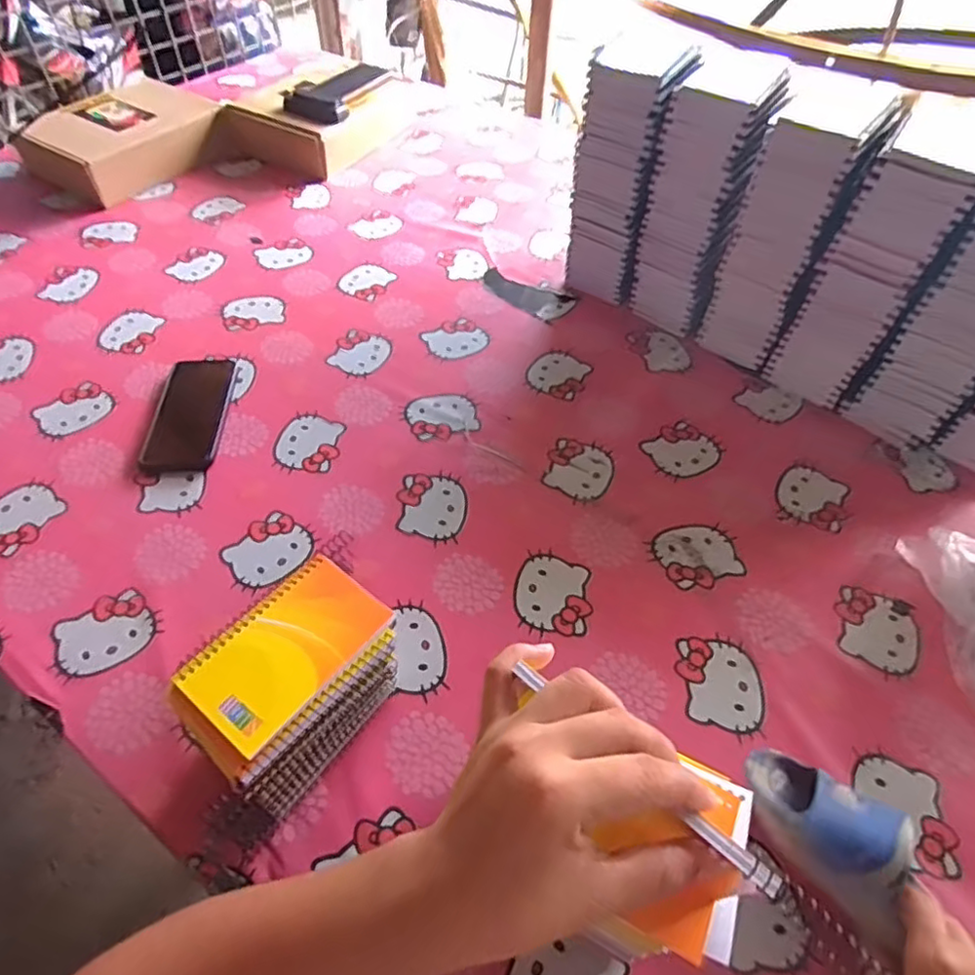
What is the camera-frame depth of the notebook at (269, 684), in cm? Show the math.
Opposite edges: (360, 584), (198, 745)
Real size parallel to the image plane ≈ 16.0 cm
Size in pixels = √((360 − 198)² + (745 − 584)²) = 228 px
Focal length ≈ 630 px
Distance = focal length × real size ÷ size in pixels = 630 × 16.0 ÷ 228 = 44.2 cm
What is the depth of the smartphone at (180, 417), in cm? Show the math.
Opposite edges: (203, 360), (171, 474)
Real size parallel to the image plane ≈ 13.5 cm
Size in pixels = √((203 − 171)² + (474 − 360)²) = 118 px
Distance = focal length × real size ÷ size in pixels = 630 × 13.5 ÷ 118 = 72.1 cm
